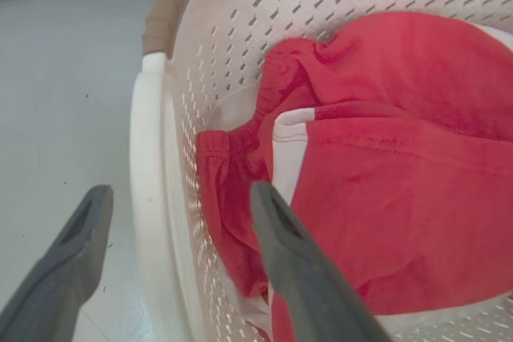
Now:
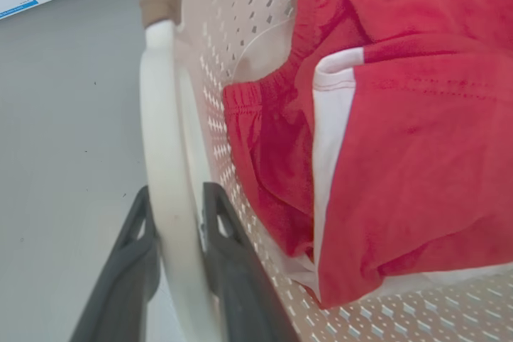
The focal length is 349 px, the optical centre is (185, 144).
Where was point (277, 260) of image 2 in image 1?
[233, 300]
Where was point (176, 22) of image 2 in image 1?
[168, 56]
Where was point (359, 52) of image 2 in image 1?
[311, 111]
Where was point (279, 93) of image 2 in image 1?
[244, 145]
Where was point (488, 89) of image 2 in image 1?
[413, 148]
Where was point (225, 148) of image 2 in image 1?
[195, 184]
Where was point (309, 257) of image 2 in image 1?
[264, 299]
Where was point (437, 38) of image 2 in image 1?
[373, 105]
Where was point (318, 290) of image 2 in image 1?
[271, 330]
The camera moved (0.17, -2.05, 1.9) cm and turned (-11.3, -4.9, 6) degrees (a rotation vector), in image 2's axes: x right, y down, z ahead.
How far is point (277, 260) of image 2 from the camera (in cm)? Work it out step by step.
Match in image 1: (233, 300)
Lens distortion: small
Corrected for the turn = (233, 300) rotated by (11.3, 4.9, -6) degrees = (272, 218)
Shift in y = 218 - 260 = -42 px
Pixels from centre = 218 - 144 = 74 px
Depth = (focal length * move down - pixels from centre * move ahead) / shift = (349 * (-2.05) - 74 * 1.9) / (-42) = (-715.45 - 140.6) / (-42) = -856.05 / (-42) = 20.4 cm
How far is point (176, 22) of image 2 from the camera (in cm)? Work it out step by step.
Match in image 1: (168, 56)
Lens distortion: small
Corrected for the turn = (168, 56) rotated by (11.3, 4.9, -6) degrees = (184, -21)
Shift in y = -21 - 22 = -43 px
Pixels from centre = -21 - 144 = -165 px
Depth = (focal length * move down - pixels from centre * move ahead) / shift = (349 * (-2.05) - (-165) * 1.9) / (-43) = (-715.45 - (-313.5)) / (-43) = -401.95 / (-43) = 9.3 cm
